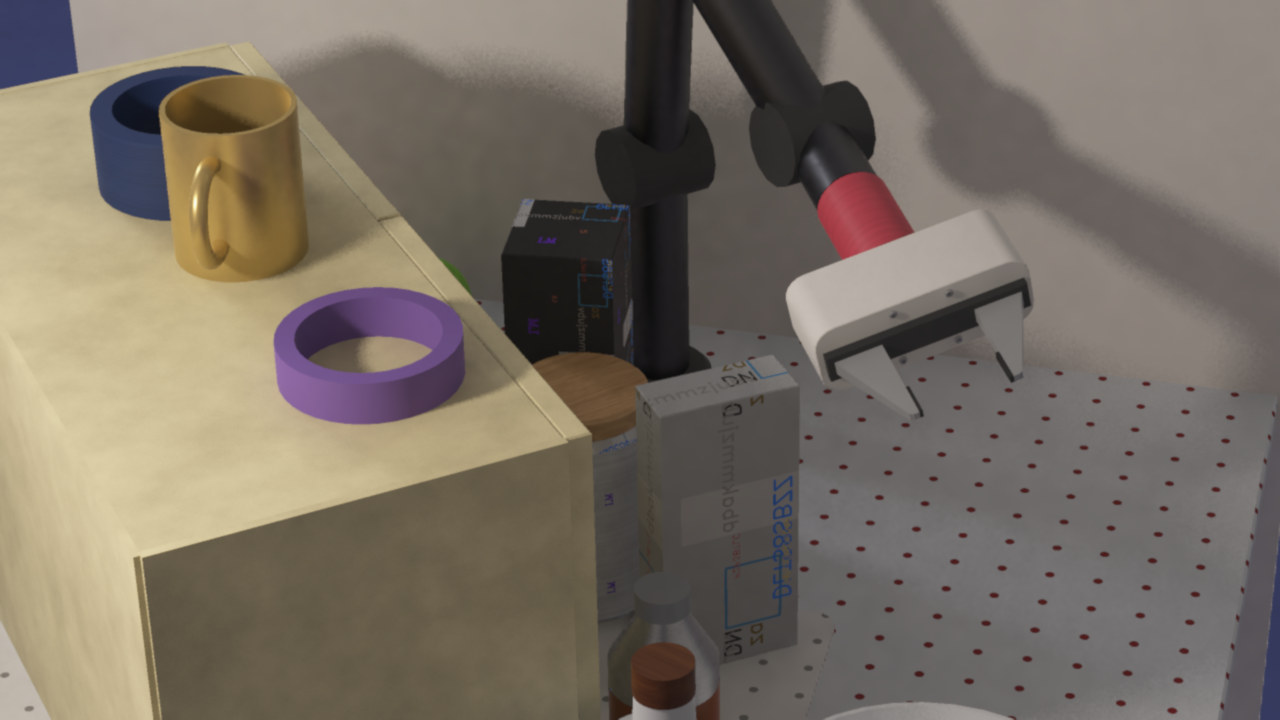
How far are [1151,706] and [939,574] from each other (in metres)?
0.17

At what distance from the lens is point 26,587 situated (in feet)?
5.78

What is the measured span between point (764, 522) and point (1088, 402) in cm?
37.1

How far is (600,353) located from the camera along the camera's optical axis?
6.128ft

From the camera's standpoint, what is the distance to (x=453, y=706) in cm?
158.8

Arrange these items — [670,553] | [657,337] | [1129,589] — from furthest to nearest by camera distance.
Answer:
[657,337], [1129,589], [670,553]

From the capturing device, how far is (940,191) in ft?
6.76

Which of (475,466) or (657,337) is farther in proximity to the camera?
(657,337)

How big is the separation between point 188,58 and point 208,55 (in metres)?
0.01

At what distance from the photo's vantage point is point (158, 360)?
5.302 ft

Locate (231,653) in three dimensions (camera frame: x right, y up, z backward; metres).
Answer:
(-0.199, -0.143, -1.511)

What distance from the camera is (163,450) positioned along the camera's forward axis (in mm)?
1542

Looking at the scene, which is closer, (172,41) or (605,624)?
(605,624)

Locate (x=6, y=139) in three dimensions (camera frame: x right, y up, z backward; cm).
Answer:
(-37.5, 13.0, -183.6)

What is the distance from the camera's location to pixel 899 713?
170.0 cm

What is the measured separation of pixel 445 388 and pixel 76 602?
0.23 m

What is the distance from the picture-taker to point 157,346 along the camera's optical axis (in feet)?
5.34
